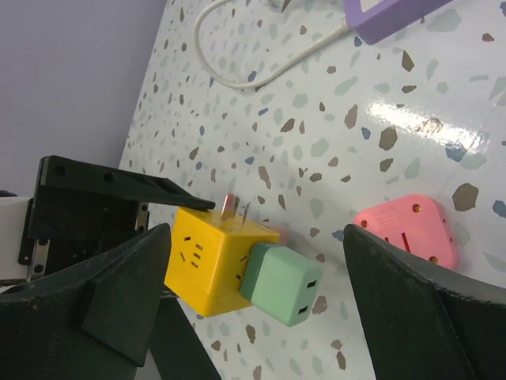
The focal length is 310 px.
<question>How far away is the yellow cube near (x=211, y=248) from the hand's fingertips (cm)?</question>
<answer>6.0 cm.</answer>
